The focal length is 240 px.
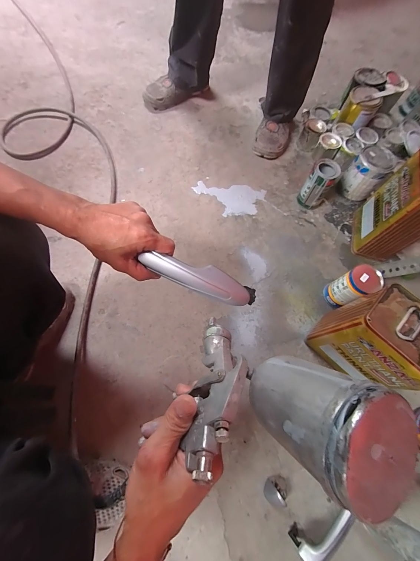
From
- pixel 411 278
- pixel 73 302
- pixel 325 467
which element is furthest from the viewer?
pixel 411 278

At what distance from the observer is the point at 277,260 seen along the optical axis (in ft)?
2.282

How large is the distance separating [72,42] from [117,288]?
1.177 meters

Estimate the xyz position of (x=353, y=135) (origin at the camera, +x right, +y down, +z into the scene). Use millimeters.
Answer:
(479, -483, 803)

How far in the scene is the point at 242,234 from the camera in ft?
2.349

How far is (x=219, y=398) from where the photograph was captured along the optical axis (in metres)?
0.201

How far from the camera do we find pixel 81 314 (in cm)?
61.5

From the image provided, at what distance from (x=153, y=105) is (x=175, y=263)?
84.2cm

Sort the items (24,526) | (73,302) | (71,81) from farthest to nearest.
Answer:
(71,81)
(73,302)
(24,526)

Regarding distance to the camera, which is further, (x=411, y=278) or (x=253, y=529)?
(x=411, y=278)

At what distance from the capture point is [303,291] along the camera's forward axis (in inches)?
26.31

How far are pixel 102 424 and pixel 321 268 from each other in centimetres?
68.3

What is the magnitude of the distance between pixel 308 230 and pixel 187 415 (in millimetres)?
683

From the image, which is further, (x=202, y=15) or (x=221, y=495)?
(x=202, y=15)

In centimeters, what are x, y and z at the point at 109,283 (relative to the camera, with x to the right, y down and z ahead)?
(-27.0, 0.8, 64.7)

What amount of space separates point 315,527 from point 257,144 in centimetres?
101.2

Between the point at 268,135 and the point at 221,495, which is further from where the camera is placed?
the point at 268,135

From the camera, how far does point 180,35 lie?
718 millimetres

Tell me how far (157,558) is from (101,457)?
38.9 cm

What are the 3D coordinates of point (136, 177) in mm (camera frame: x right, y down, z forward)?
(-237, -332, 776)

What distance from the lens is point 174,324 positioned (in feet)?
2.037

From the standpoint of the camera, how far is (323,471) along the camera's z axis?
5.69 inches

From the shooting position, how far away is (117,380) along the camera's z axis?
0.566 m
